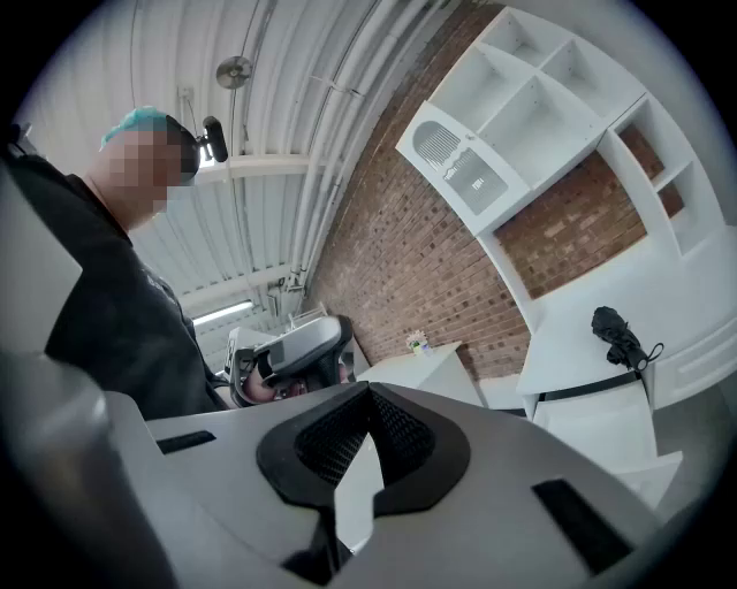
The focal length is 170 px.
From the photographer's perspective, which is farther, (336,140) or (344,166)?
(344,166)

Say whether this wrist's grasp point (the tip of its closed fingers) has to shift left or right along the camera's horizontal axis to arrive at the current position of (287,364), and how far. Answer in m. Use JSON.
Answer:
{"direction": "left", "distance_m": 0.068}

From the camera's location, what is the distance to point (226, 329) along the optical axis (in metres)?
3.370

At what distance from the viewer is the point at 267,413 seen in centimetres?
6.4

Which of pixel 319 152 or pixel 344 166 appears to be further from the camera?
pixel 344 166

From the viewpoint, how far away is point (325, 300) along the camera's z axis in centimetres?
293.8

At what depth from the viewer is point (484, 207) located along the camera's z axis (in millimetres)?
586

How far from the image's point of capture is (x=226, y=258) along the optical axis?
201.1 cm

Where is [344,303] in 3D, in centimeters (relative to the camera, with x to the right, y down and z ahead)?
(-33.8, 8.5, 243.6)

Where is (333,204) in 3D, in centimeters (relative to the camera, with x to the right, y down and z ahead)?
(-39.1, -103.4, 176.3)

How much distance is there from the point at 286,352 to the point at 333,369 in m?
0.047

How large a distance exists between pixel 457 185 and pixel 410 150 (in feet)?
1.096

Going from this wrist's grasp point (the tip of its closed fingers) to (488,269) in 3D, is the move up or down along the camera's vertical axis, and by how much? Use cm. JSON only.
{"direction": "up", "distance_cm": 22.1}

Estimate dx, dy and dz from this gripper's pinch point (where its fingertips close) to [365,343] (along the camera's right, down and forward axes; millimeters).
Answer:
(-35, 588, 2240)

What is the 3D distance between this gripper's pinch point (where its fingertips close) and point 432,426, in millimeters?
58

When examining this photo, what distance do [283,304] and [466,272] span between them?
357.5cm

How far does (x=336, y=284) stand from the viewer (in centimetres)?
244.6

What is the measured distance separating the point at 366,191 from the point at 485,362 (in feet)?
5.794

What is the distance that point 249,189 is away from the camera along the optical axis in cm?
142.4

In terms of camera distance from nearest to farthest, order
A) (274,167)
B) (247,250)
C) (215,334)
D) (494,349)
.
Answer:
(494,349)
(274,167)
(247,250)
(215,334)

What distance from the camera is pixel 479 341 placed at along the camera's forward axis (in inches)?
43.15

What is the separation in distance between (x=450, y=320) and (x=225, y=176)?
86.55 inches

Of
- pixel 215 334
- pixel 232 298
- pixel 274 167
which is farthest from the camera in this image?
pixel 215 334

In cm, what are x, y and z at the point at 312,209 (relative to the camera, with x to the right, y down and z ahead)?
(-62.6, -97.7, 176.4)

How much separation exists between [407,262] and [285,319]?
3955mm

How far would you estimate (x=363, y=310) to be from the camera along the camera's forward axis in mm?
2130

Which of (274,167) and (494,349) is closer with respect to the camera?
(494,349)
